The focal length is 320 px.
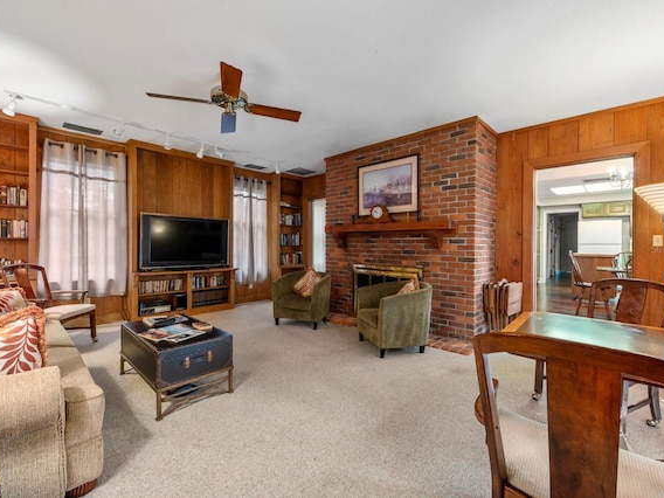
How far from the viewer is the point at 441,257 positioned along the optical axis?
12.4ft

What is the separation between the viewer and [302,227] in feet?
21.5

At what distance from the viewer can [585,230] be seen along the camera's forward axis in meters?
8.72

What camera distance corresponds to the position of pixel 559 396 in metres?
0.70

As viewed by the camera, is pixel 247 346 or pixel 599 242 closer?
pixel 247 346

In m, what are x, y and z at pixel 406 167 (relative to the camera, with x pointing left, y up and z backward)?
(-0.93, 1.03, -4.07)

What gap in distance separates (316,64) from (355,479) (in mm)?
2656

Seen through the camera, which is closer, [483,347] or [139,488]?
[483,347]

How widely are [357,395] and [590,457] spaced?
174 cm

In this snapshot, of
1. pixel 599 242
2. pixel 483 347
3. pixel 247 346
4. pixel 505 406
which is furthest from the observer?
pixel 599 242

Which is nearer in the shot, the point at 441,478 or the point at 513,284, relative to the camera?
the point at 441,478

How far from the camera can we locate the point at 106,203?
409cm

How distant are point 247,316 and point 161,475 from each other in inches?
127

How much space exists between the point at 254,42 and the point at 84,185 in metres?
3.18

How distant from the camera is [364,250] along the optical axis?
460cm

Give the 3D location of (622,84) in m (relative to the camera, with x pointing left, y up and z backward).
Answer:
(-2.47, 1.40, -2.80)

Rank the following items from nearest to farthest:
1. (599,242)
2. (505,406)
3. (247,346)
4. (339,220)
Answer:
(505,406) → (247,346) → (339,220) → (599,242)

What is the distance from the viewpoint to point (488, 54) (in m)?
2.33

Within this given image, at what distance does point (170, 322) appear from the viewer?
97.7 inches

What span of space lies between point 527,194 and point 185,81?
3731mm

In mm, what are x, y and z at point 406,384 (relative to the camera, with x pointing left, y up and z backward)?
(-568, -1041, -2480)

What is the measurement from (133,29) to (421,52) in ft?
6.40

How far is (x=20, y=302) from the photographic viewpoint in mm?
2461
